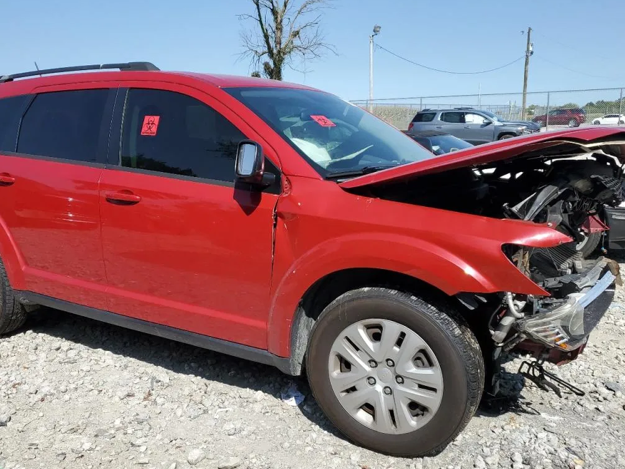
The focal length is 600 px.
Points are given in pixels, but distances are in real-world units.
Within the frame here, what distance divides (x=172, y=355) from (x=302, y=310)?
1506mm

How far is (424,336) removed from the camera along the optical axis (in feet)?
9.20

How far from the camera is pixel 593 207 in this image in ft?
10.7

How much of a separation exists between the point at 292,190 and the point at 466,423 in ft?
4.62

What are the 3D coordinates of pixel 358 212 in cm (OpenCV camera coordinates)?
(22, -11, 294)

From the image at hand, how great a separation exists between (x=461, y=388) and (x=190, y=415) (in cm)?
156

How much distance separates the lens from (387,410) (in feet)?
9.76

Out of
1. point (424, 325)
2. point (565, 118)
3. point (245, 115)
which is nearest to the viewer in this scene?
point (424, 325)

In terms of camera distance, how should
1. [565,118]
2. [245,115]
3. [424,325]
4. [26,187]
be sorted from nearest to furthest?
[424,325] → [245,115] → [26,187] → [565,118]

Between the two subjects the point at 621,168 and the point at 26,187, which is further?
the point at 26,187

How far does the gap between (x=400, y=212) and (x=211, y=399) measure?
1673 millimetres

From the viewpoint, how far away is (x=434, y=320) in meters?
2.77

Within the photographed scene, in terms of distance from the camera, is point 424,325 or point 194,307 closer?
point 424,325

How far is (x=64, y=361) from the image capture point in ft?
13.6

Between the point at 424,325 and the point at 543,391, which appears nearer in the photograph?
the point at 424,325

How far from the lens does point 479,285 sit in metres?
2.66

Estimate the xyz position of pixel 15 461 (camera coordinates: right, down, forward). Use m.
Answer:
(-1.49, 1.14, 2.94)

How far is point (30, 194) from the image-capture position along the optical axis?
3.95m

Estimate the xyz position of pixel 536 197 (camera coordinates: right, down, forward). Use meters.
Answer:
(1.09, -0.18, 3.01)

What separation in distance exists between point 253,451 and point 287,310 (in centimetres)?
74

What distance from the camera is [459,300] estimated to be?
2.79m

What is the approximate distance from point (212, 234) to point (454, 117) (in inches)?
797

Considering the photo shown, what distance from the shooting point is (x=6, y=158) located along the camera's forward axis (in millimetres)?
4143
